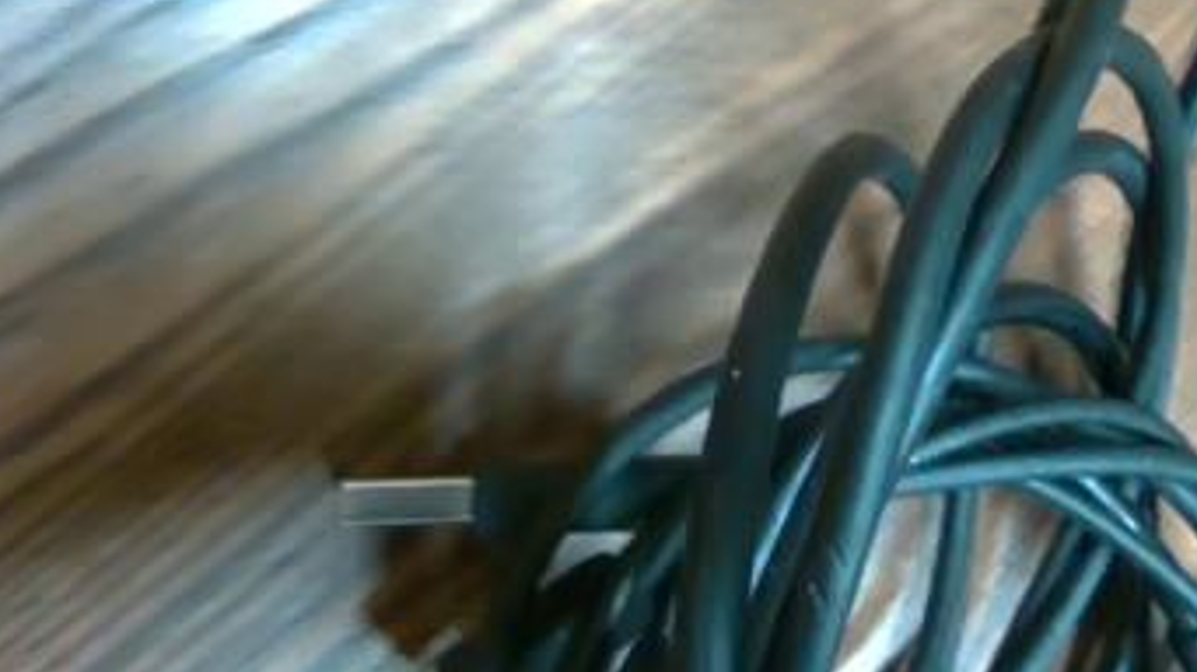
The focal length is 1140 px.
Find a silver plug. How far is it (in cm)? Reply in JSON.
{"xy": [411, 502], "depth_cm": 12.5}
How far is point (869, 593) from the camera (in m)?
0.151
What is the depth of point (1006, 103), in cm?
9.6
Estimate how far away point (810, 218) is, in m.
0.109
